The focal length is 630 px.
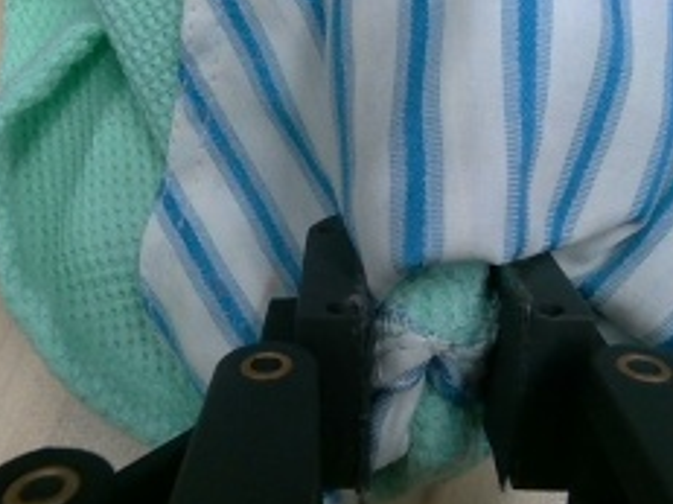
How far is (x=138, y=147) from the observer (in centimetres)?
10.3

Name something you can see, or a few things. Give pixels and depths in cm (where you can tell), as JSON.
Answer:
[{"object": "green cloth", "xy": [71, 170], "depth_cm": 10.4}, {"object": "striped cloth", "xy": [502, 97]}]

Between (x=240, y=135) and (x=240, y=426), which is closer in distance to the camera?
(x=240, y=426)

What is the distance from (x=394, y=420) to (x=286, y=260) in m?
0.028

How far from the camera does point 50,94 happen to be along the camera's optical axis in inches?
4.16

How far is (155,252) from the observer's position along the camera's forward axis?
0.095 meters

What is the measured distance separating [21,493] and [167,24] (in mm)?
71

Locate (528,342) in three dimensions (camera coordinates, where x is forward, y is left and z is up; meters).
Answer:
(0.074, -0.023, -0.011)

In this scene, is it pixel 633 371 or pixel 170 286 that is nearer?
pixel 633 371

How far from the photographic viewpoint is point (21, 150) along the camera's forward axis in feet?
0.337

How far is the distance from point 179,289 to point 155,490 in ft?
0.115

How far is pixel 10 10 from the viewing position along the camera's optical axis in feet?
0.443

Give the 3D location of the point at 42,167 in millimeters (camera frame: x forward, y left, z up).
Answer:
(103, 47, 14)

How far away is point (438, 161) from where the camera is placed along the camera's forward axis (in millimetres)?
78

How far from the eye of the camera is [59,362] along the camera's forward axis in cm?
11.1

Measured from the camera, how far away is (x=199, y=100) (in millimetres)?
98

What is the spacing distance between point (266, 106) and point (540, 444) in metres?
0.061

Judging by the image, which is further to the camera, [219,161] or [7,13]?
[7,13]
